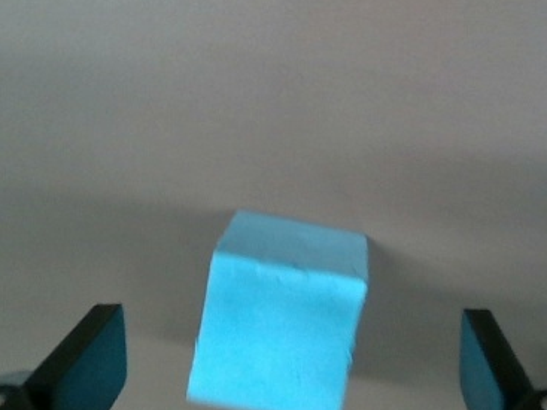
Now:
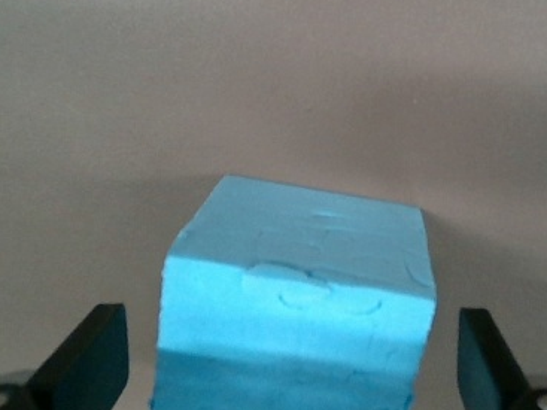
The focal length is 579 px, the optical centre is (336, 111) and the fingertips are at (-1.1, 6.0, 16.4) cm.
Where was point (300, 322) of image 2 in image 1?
[289, 296]
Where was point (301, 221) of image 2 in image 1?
[289, 238]
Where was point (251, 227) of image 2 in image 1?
[259, 240]
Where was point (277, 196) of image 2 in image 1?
[273, 223]
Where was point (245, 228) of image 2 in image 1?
[255, 240]
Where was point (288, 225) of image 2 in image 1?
[281, 241]
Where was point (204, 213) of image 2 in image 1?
[230, 231]
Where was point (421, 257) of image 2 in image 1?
[361, 261]
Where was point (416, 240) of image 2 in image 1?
[360, 252]
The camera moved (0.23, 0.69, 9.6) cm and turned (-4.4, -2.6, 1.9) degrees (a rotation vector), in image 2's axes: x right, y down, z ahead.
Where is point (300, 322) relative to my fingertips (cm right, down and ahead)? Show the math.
Same point in image 1: (289, 296)
Lens distortion: small
With the camera's turn undone = (289, 296) rotated by (4.4, 2.6, -1.9) degrees = (321, 249)
Shift in y = 249 - 322 = -73 px
Pixels from centre = 249 - 111 = 138 px
Depth = (focal length * move down - pixels from centre * move ahead) / shift = (579 * 0.69 - 138 * 9.6) / (-73) = (399.51 - 1324.8) / (-73) = -925.29 / (-73) = 12.7 cm
Right of the camera = (x - centre x) * depth / focal length = (300 - 336) * 12.7 / 579 = -0.8 cm
Down from the camera = (y - centre y) * depth / focal length = (322 - 111) * 12.7 / 579 = 4.6 cm
From the fingertips = (right, down, depth) - fingertips = (-0.8, 4.6, 12.7) - (-1.1, 6.0, 16.4) = (0.3, -1.4, -3.7) cm
Between the fingers? maybe
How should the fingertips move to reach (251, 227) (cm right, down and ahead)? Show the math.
Same point in image 1: (259, 240)
Lens distortion: small
With the camera's turn undone = (259, 240) rotated by (4.4, 2.6, -1.9) degrees = (290, 196)
Shift in x = 290 - 251 = 39 px
Pixels from centre = 290 - 336 = -46 px
Depth = (focal length * move right - pixels from centre * move ahead) / shift = (579 * 0.23 - (-46) * 9.6) / 39 = (133.17 - (-441.6)) / 39 = 574.77 / 39 = 14.7 cm
Right of the camera = (x - centre x) * depth / focal length = (251 - 336) * 14.7 / 579 = -2.2 cm
Down from the camera = (y - centre y) * depth / focal length = (227 - 111) * 14.7 / 579 = 2.9 cm
From the fingertips = (right, down, depth) - fingertips = (-2.2, 2.9, 14.7) - (-1.1, 6.0, 16.4) = (-1.1, -3.1, -1.7) cm
Between the fingers? no
